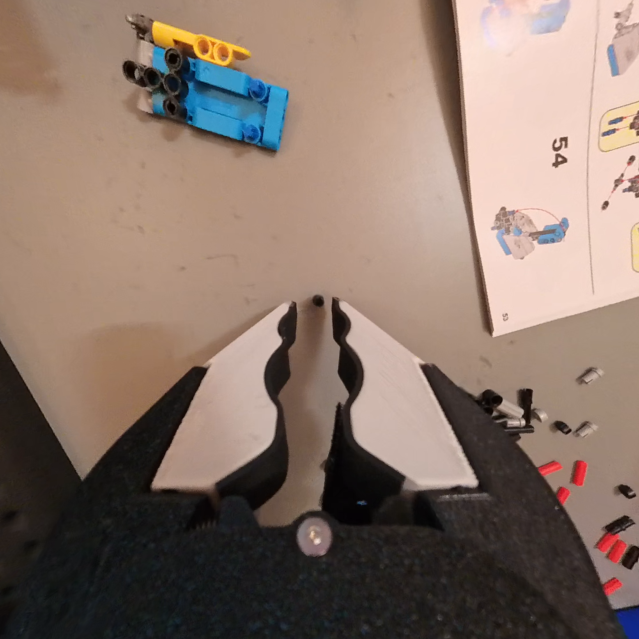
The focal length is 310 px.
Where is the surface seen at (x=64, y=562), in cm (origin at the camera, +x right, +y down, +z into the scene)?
(-4.2, 4.0, 5.0)

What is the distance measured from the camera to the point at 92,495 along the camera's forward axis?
0.059 metres

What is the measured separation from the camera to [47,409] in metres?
0.175

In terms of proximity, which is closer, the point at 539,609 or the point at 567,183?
the point at 539,609

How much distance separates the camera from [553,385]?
0.596 feet

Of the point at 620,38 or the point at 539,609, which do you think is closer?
the point at 539,609

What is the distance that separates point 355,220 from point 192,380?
0.372 feet

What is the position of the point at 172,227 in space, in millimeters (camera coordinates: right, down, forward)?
(-74, -45, 159)

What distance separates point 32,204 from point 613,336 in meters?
0.312

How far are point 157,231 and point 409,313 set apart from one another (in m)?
0.137

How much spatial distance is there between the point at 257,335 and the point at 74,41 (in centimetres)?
15.7

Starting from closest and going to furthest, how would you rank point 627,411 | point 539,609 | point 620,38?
point 539,609, point 620,38, point 627,411

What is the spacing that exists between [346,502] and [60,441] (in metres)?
0.173

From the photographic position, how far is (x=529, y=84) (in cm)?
14.4

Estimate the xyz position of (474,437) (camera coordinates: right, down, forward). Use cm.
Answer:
(3.6, 2.8, 7.1)

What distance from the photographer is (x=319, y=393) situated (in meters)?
0.179

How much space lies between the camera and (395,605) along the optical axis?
0.137 feet

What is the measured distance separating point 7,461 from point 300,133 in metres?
0.225

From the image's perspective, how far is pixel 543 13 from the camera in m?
0.136

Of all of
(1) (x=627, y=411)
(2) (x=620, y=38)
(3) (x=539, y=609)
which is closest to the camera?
(3) (x=539, y=609)

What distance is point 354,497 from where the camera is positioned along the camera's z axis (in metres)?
0.186

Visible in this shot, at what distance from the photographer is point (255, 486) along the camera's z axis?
0.068 metres
